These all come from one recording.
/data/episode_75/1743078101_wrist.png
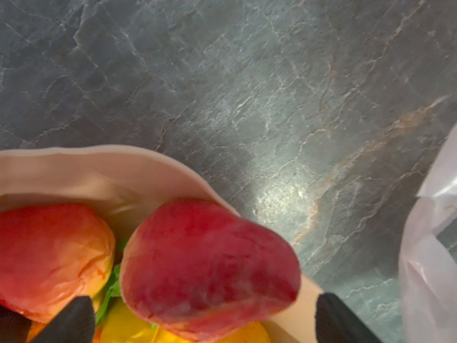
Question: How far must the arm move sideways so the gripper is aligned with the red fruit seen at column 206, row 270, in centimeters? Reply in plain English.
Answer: It comes to 0.3 centimeters to the right.

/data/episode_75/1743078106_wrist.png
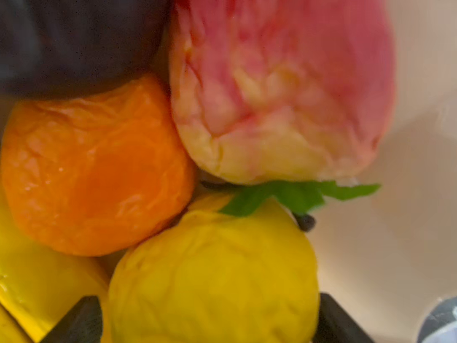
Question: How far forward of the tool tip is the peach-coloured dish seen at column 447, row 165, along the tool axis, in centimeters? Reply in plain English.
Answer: Roughly 1.2 centimeters ahead of the tips.

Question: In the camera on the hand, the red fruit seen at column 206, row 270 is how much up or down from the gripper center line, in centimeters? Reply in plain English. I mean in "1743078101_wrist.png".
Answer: I'd say 1.8 centimeters up.

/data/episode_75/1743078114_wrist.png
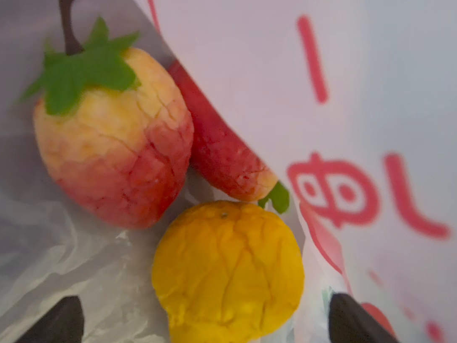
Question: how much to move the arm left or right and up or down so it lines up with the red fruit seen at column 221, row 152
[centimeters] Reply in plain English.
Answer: Slide 1.1 centimeters to the right and 3.3 centimeters up.

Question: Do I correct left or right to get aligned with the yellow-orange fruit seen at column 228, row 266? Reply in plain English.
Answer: Should be right.

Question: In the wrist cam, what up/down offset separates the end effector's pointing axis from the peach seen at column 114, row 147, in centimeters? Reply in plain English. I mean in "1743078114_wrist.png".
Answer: Move 4.9 centimeters up.

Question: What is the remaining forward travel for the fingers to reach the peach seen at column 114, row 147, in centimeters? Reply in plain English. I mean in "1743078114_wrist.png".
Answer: 2.0 centimeters ahead.

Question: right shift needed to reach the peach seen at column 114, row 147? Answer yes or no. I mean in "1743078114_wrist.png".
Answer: No.

